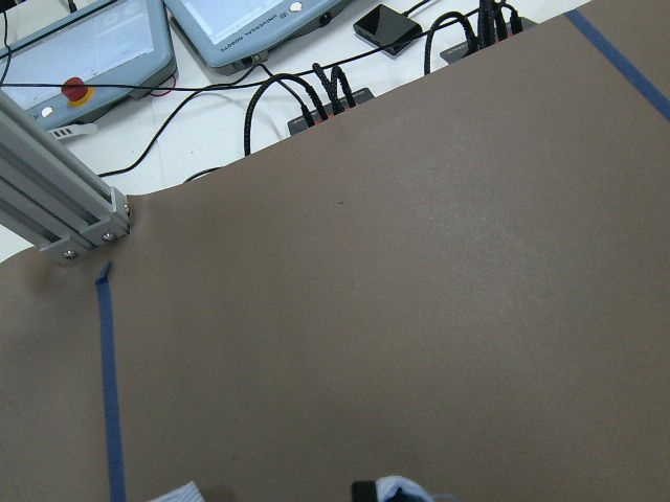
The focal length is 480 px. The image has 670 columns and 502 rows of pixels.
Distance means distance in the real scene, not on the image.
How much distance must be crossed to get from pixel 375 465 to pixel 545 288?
13.6 centimetres

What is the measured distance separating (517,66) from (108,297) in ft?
1.12

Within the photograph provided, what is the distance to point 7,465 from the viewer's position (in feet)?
1.01

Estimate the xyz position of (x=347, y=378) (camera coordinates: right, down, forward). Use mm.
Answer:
(6, 74, 279)

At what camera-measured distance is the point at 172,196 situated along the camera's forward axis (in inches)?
14.91

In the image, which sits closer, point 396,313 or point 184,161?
point 396,313

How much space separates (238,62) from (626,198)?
1.507ft

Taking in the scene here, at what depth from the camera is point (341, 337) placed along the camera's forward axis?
0.956ft

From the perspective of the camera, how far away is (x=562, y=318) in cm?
26.3

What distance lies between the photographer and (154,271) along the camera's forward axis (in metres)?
0.35

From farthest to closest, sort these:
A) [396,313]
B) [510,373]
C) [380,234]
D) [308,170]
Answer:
[308,170] → [380,234] → [396,313] → [510,373]

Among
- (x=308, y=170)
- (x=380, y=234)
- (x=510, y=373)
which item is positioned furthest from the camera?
(x=308, y=170)

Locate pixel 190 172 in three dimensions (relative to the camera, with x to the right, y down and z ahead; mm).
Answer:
(-164, -87, 543)

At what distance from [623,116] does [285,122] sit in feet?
1.11

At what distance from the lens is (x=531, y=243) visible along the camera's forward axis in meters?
0.29

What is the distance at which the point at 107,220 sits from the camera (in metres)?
0.35

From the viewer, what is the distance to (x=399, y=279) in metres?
0.30

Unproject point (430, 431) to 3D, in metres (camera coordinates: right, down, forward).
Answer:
(0.050, 0.096, 0.254)

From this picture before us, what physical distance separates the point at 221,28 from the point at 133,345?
43.8 cm

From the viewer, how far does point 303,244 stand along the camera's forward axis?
1.082 feet

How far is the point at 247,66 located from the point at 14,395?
0.43m

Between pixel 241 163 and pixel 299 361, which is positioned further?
pixel 241 163

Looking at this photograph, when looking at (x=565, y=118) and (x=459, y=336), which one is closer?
(x=459, y=336)
